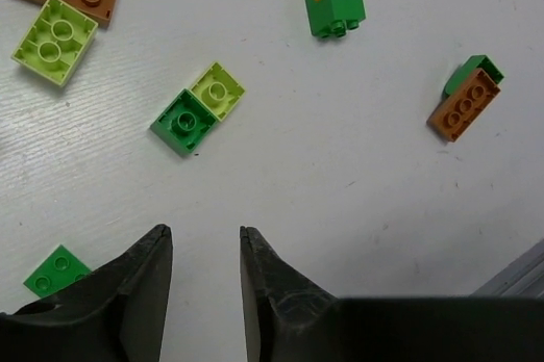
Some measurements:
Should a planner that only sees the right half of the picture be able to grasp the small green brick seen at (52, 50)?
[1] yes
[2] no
2
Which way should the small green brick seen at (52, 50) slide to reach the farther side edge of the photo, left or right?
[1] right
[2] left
1
